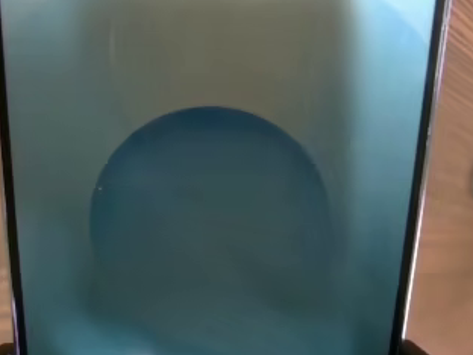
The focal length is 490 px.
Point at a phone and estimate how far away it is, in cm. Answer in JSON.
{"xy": [216, 55], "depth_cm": 8.0}
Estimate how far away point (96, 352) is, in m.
0.091
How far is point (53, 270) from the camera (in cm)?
8.7
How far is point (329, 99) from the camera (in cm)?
8.2
